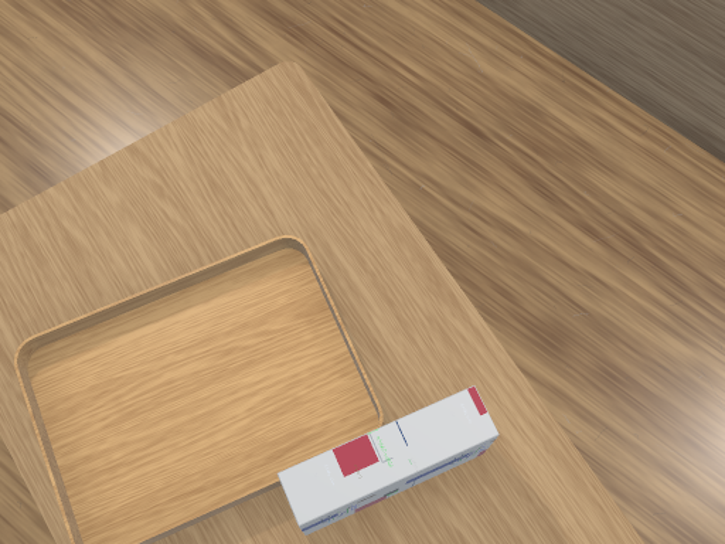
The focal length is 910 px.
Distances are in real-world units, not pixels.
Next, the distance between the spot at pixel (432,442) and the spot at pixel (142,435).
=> 0.28 m.
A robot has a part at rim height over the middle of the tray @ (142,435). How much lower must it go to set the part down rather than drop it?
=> 0.03 m.
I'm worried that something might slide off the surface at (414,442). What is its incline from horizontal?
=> 0°.
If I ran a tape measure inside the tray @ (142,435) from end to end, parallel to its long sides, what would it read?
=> 0.28 m.
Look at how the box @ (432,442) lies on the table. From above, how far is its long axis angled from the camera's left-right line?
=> 24°.
